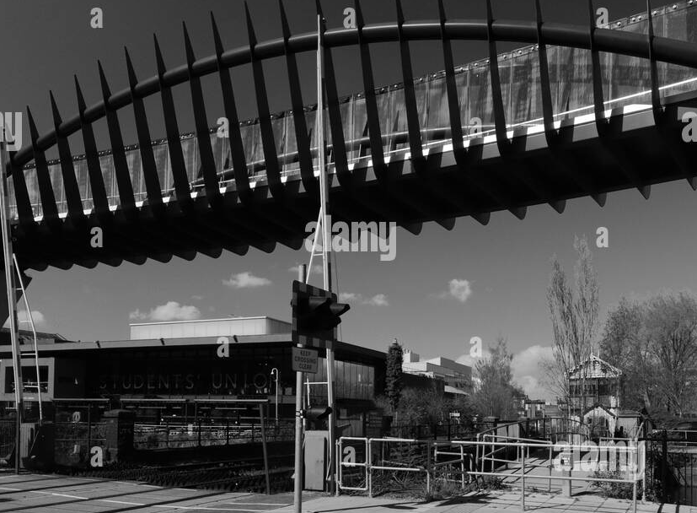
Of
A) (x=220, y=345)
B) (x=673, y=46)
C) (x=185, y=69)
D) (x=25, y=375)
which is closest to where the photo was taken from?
(x=673, y=46)

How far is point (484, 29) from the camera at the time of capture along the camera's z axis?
649 inches

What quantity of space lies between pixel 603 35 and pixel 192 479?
1468cm

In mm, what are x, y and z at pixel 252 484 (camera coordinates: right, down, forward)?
(-2416, 5731, 19436)

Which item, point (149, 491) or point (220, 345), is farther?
point (220, 345)

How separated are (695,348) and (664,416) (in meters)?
9.16

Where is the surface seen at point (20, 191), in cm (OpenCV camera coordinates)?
(-1048, -206, 2498)

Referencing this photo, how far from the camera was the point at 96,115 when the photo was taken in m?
22.7

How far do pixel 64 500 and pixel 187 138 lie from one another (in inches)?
415

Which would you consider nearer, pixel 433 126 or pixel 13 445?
pixel 433 126

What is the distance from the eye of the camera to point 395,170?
18.2 meters

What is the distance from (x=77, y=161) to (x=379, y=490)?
623 inches

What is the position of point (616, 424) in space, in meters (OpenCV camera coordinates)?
(9.26, 5.81, 26.73)

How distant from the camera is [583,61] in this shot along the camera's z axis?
1653cm

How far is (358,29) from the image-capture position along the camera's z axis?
1816 cm

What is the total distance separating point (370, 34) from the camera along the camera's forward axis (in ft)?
59.6

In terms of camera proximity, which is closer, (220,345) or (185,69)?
(185,69)

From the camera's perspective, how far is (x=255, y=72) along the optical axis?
19.8 metres

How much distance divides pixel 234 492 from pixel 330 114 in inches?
354

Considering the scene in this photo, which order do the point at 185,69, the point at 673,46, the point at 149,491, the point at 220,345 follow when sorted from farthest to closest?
the point at 220,345 → the point at 185,69 → the point at 149,491 → the point at 673,46

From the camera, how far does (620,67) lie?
15.9 meters

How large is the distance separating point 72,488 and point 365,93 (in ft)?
37.1

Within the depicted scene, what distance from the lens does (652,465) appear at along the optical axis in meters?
18.4
